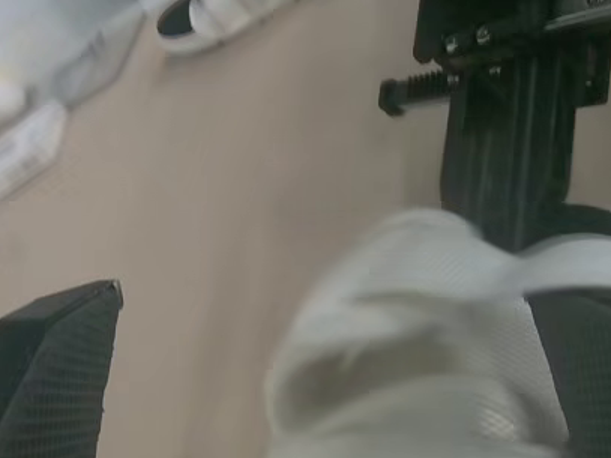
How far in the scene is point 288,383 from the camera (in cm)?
14.0

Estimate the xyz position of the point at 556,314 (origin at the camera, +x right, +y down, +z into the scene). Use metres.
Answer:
(0.039, 0.014, 0.094)

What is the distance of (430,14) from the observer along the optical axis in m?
0.181

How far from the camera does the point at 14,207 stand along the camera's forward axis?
0.546 m

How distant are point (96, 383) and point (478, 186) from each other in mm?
122

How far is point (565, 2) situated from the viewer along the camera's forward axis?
162mm

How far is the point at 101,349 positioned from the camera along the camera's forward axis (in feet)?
0.299

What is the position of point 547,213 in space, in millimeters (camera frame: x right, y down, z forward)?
(64, -4, 161)

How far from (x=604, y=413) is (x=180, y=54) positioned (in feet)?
1.755

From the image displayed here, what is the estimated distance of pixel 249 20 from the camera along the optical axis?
45.1 centimetres

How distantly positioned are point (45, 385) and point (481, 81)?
0.152 m

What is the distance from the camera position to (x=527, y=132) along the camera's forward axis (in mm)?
166

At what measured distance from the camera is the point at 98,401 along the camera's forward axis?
8.7 cm

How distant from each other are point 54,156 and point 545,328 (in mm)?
559

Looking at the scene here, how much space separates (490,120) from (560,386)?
0.100 m

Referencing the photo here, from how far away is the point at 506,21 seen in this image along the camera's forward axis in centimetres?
16.5

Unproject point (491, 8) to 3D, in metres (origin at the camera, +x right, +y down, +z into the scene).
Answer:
(0.051, -0.060, 0.169)

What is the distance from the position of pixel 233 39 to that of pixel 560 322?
0.458 m
